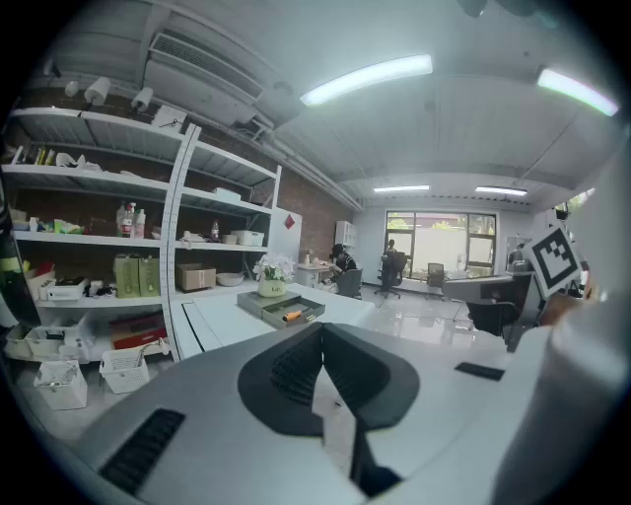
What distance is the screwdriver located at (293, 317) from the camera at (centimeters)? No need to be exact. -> 52 centimeters
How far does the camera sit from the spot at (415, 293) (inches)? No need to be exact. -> 153 inches
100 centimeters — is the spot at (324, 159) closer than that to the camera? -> no
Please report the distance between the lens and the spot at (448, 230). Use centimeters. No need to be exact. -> 368 centimeters
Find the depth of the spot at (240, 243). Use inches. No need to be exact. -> 54 inches
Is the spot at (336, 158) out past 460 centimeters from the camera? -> no
